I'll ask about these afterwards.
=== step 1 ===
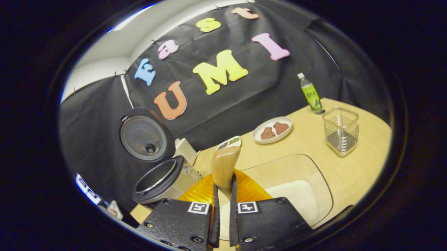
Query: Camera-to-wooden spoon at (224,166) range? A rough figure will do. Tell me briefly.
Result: About 96mm.
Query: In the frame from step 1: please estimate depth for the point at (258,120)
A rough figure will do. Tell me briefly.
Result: 757mm or so.
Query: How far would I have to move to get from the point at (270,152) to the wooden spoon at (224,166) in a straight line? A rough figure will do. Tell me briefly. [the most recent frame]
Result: approx 345mm
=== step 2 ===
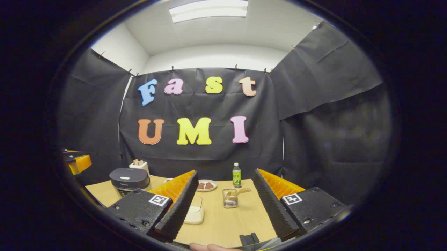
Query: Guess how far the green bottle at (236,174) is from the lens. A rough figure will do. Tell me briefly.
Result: About 722mm from the camera.
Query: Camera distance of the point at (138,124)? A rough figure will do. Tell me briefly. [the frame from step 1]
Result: 312mm from the camera.
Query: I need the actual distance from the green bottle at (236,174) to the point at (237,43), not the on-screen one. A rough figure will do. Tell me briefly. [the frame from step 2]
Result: Best guess: 2565mm.
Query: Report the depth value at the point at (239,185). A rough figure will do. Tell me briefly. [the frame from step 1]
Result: 95mm from the camera.
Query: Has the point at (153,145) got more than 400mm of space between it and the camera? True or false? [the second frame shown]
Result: true
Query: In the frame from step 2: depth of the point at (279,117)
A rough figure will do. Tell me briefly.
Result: Roughly 1088mm from the viewpoint.
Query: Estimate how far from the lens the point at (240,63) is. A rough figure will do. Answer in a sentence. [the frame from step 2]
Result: I'd estimate 1356mm.
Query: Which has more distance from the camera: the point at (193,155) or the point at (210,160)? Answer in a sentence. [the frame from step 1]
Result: It would be the point at (193,155).
